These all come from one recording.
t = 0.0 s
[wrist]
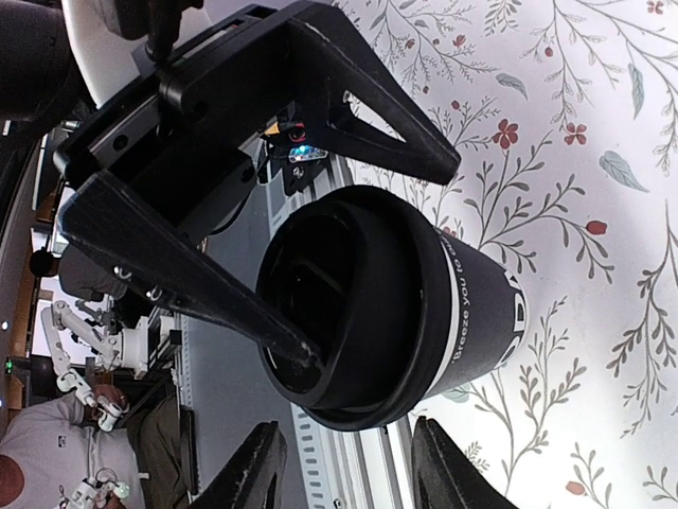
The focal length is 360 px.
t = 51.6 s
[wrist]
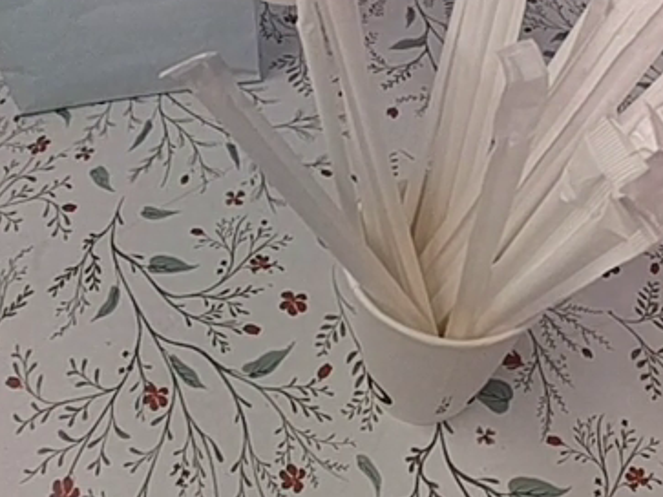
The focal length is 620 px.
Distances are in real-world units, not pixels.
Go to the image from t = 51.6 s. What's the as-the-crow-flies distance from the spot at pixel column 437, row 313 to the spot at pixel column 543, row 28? about 421 mm
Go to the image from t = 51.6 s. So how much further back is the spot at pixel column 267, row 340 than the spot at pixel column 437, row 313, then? about 100 mm
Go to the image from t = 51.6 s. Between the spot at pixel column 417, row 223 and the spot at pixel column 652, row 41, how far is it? about 120 mm
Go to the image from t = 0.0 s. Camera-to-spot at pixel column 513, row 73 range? about 199 mm
